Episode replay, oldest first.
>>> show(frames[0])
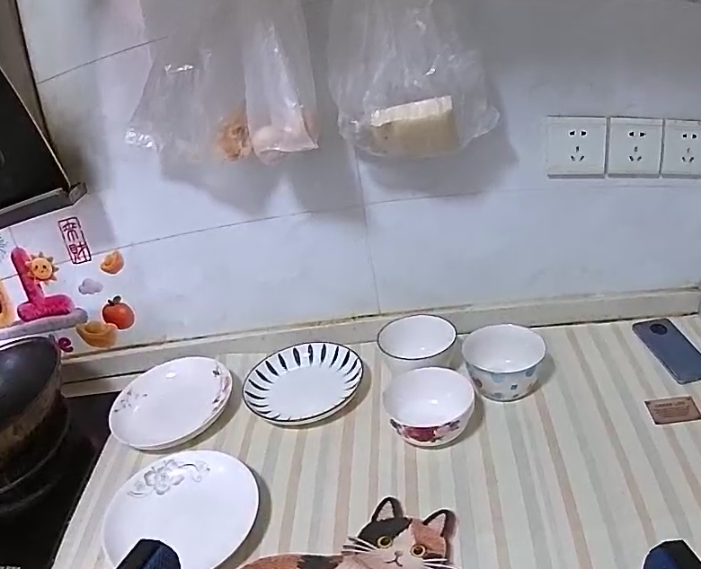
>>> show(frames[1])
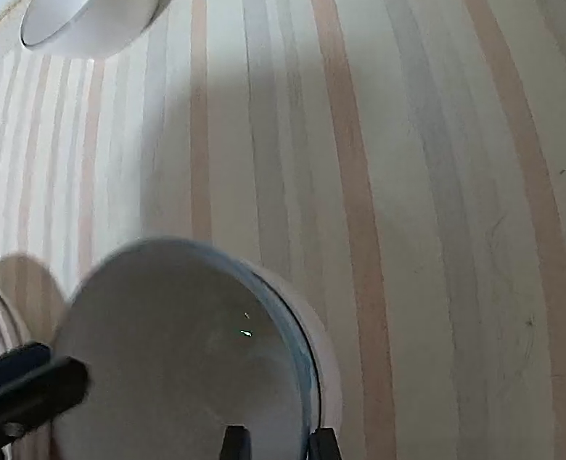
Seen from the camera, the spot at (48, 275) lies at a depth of 0.29m.
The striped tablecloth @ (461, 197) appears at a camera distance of 0.18m.
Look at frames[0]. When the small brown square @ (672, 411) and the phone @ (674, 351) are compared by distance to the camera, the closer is the small brown square.
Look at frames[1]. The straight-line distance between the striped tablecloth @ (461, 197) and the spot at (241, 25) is 0.17m.
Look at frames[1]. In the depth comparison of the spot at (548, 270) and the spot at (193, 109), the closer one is the spot at (548, 270).
